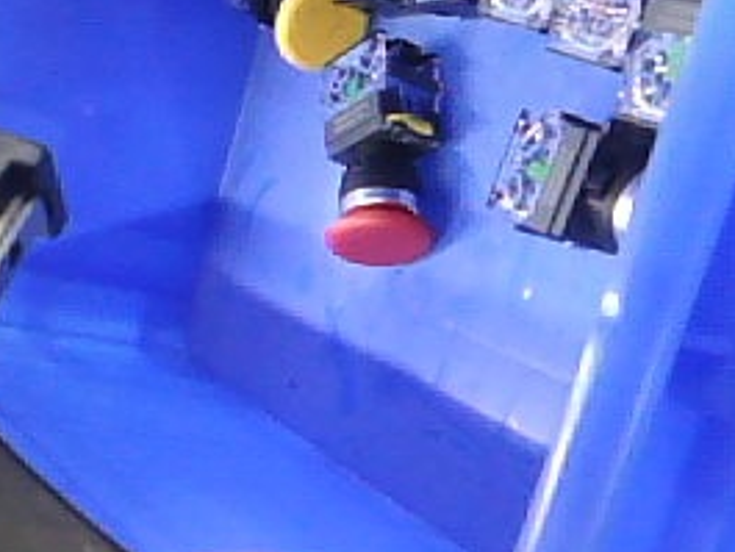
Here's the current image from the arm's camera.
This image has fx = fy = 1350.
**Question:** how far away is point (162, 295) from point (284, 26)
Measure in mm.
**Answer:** 148mm.

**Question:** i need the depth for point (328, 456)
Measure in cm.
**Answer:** 50.9cm.

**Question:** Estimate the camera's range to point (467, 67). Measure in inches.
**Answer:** 18.8in.

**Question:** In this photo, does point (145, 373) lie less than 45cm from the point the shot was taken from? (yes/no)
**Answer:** No.

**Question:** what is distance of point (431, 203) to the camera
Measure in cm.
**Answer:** 48.2cm.

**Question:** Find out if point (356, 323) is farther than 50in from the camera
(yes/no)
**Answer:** No.

